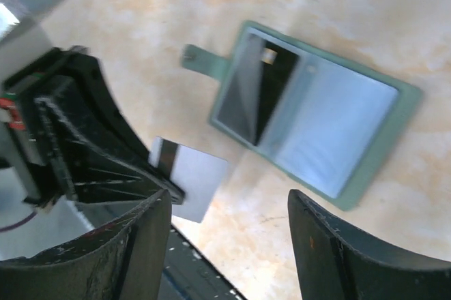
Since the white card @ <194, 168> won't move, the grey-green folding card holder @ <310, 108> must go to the left in the image to meet it.
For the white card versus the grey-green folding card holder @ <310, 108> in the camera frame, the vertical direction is down.
